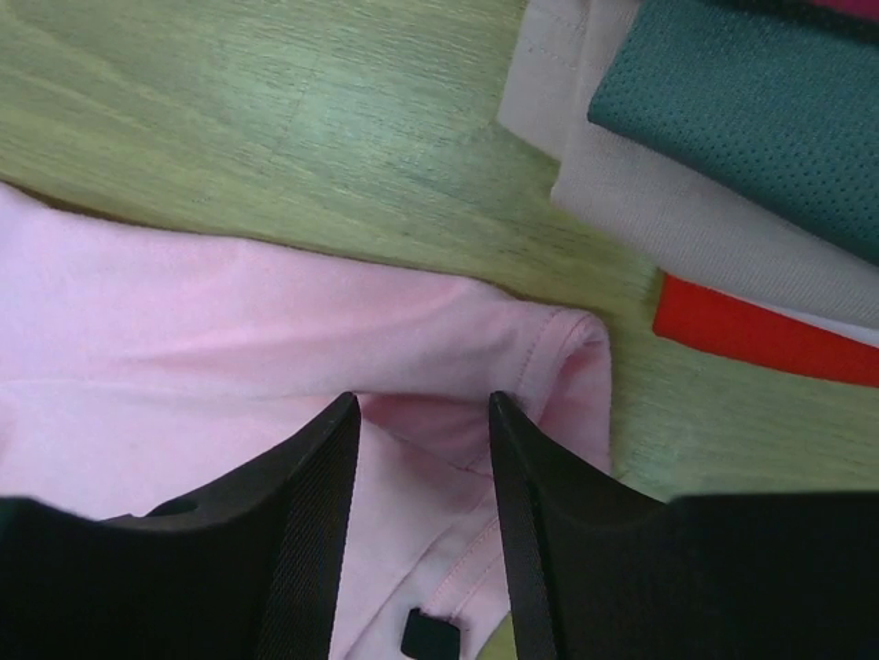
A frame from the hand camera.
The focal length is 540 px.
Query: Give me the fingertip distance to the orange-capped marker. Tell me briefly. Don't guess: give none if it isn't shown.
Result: none
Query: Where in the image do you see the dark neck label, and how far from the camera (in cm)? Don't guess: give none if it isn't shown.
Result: 429,635, 17.1 cm
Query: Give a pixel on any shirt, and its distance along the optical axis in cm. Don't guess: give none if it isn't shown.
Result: 275,316, 16.1 cm
